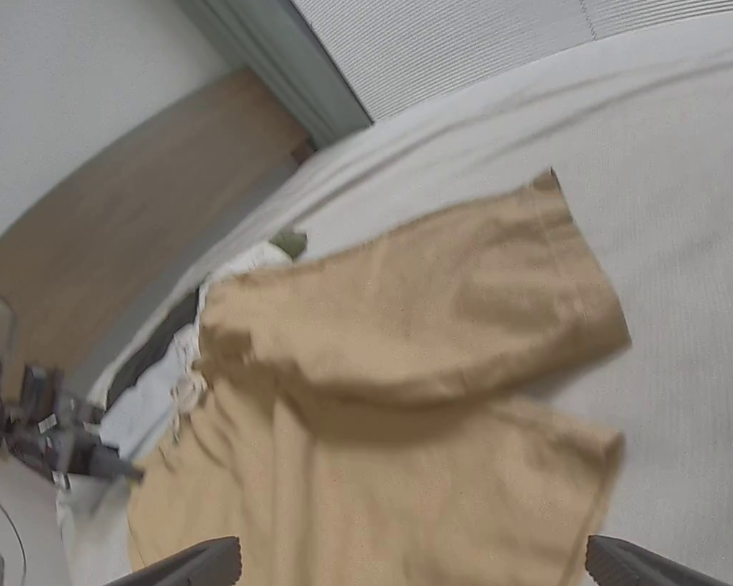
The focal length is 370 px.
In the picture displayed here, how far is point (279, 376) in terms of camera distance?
28.0 cm

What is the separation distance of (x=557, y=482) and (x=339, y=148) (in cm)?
133.9

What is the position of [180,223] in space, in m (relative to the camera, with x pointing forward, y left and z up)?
(1.134, 0.582, 0.228)

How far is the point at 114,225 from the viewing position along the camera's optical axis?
100.1 cm

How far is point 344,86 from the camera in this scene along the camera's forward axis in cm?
133.1

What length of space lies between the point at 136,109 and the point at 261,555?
1.428 metres

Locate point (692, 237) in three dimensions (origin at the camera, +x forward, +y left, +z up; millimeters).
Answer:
(182, -198, 43)

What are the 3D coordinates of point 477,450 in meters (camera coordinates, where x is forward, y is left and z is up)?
(0.170, -0.055, -0.078)

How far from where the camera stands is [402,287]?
33.8cm

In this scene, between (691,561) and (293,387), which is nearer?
(691,561)

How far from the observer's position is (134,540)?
0.296 m

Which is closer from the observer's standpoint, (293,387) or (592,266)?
(592,266)

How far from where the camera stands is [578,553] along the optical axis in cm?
10.4

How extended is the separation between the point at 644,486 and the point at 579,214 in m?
0.220

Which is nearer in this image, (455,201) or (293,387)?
(293,387)

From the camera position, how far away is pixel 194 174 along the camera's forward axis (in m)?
1.190

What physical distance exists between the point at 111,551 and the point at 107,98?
1334 millimetres

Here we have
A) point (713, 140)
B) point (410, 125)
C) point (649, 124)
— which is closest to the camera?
point (713, 140)

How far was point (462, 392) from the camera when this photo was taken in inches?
7.31

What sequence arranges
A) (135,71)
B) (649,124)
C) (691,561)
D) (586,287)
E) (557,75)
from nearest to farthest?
(691,561)
(586,287)
(649,124)
(557,75)
(135,71)

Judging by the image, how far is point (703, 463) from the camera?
9.7cm

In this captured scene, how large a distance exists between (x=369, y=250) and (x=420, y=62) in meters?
1.080

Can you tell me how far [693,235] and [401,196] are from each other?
394 mm
